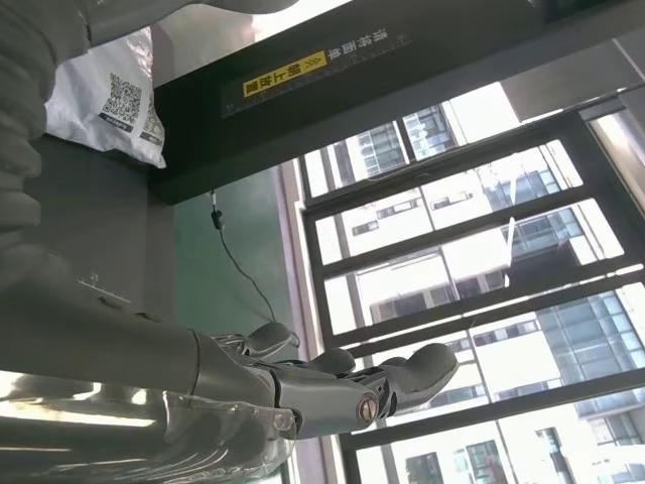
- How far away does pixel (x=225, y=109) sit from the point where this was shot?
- 47.5 centimeters
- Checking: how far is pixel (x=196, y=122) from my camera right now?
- 48.4 centimeters
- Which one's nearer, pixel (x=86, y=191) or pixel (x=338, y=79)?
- pixel (x=86, y=191)
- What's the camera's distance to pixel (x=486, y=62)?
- 38.8 centimeters
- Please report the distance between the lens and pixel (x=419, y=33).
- 41.2 centimeters
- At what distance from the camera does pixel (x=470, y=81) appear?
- 40.1 centimeters
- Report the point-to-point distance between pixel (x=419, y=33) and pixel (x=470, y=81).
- 6.7 centimeters
